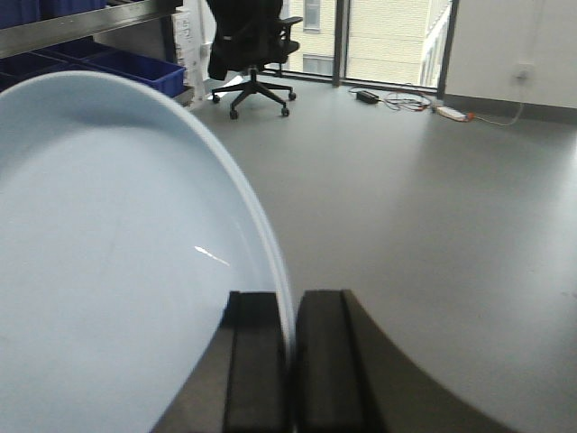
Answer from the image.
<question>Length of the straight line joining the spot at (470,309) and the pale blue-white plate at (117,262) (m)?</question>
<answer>1.55 metres</answer>
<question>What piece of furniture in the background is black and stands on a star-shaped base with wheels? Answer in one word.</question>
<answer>Chair</answer>
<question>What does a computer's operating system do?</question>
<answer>It manages the computer's hardware and lets other programs run on it.</answer>
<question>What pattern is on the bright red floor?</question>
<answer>The floor is plain grey, not red.</answer>
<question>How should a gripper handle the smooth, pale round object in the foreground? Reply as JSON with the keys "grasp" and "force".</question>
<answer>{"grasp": "pinch the rim", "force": "gentle but firm"}</answer>
